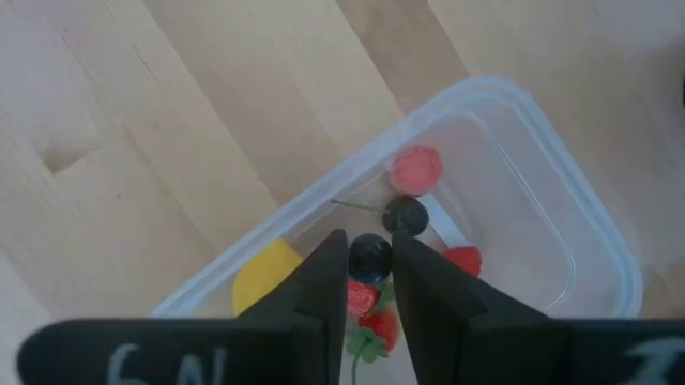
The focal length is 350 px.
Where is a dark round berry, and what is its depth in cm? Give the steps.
Position in the image: (407, 217)
Edges: (384, 211), (428, 219)
Size in pixels = √((428 − 384)² + (219 − 211)²) = 45 px
True size ≈ 2.5 cm
Distance = focal length × true size / size in pixels = 350 × 2.5 / 45 = 19.4 cm
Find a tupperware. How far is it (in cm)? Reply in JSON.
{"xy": [503, 203], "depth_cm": 21.6}
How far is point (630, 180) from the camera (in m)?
0.22
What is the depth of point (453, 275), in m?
0.07
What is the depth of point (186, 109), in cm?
19.4
